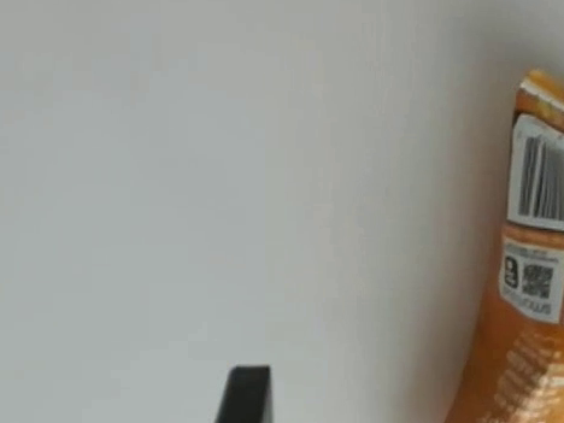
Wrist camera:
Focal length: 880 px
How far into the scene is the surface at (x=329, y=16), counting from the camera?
10.9 in
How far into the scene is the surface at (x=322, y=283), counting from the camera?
11.3 in
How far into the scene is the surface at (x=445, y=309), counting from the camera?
11.6 in
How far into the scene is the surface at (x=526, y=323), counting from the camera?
10.1 in
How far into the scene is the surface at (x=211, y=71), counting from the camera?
10.8 in
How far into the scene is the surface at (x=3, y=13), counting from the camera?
10.4 in
